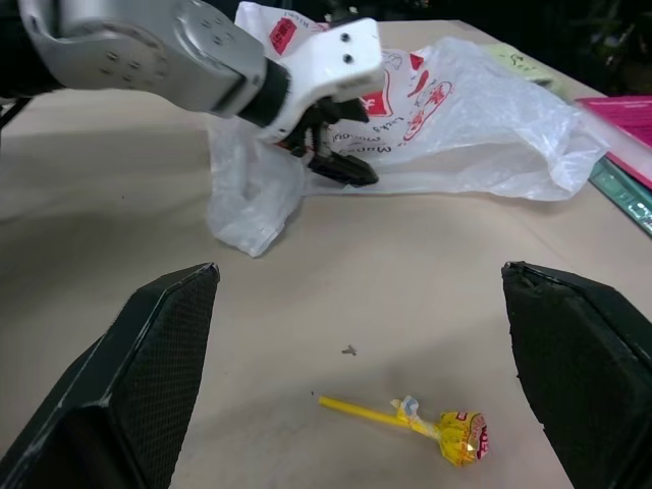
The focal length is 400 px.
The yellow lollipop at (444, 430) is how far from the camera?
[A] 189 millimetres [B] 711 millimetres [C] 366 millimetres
A
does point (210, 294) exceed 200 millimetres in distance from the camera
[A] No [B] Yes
A
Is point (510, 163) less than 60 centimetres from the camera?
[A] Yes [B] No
A
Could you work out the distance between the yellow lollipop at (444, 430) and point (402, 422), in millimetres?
20 millimetres
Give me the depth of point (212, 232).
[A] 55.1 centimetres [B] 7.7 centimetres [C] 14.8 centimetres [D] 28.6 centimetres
D
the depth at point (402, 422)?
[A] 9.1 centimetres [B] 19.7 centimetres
B
